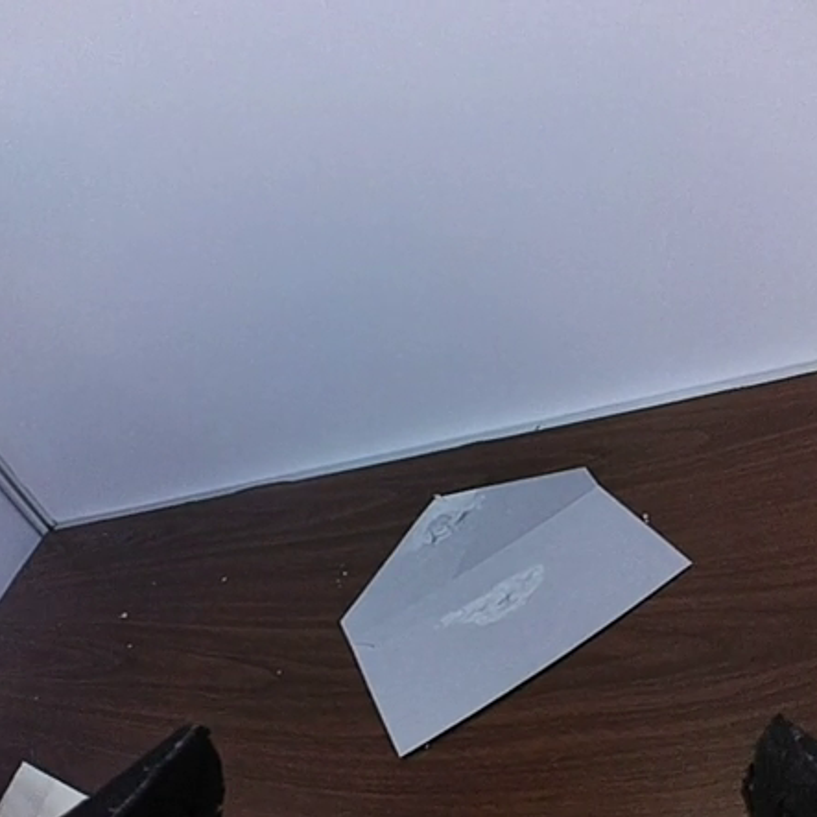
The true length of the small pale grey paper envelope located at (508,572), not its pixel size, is 21.7 cm.
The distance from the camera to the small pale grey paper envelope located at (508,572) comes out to 43.5 cm.
